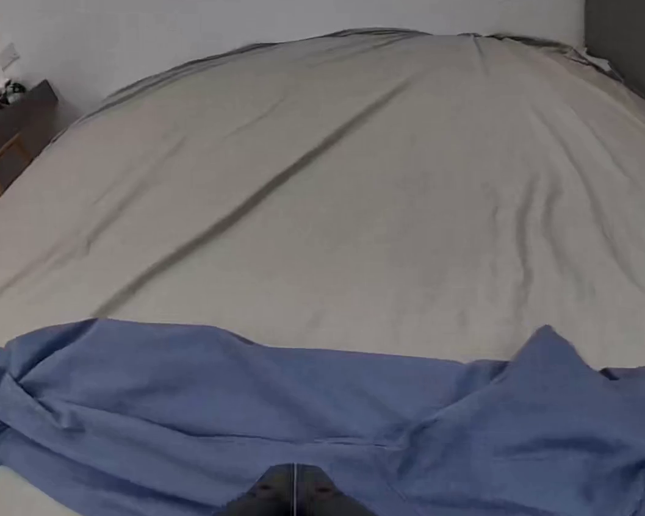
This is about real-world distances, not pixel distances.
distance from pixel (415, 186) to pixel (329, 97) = 328 millimetres
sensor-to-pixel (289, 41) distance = 1123 millimetres
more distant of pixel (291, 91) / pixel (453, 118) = pixel (291, 91)
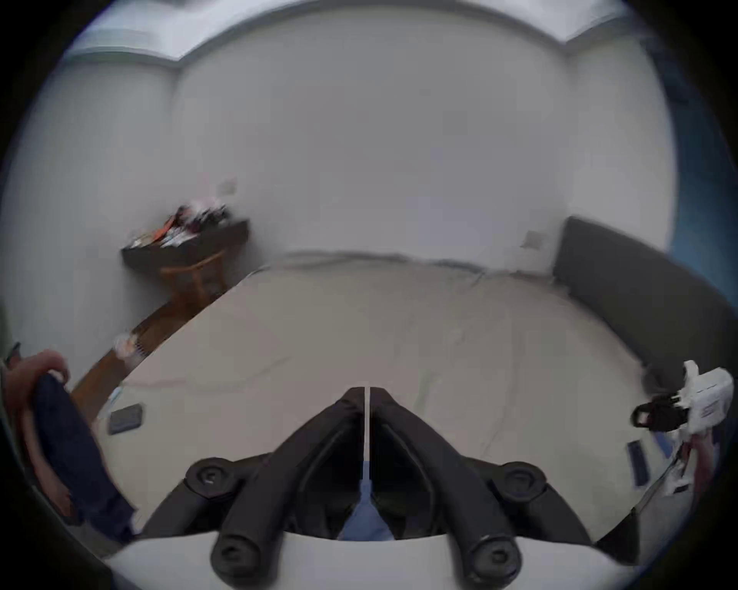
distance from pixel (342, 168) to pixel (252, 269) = 948 millimetres
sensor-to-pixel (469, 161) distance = 1021 millimetres
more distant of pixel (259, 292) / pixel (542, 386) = pixel (259, 292)
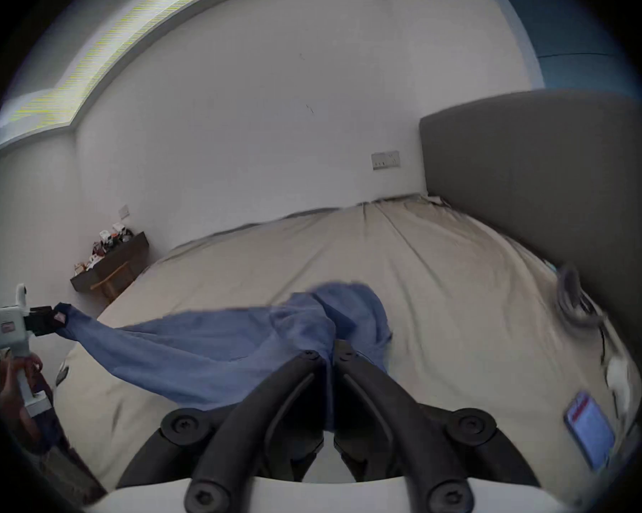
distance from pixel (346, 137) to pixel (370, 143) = 143 millimetres
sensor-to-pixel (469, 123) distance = 528 millimetres
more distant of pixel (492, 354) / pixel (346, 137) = pixel (346, 137)
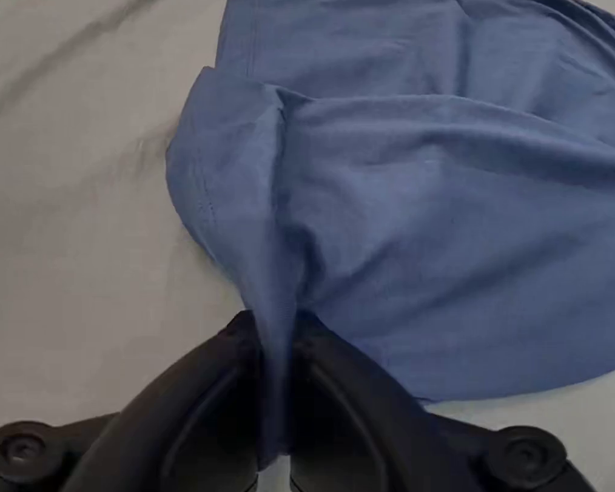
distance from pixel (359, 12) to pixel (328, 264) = 180 millimetres
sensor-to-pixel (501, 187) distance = 163 millimetres
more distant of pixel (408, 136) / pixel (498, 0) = pixel (498, 0)
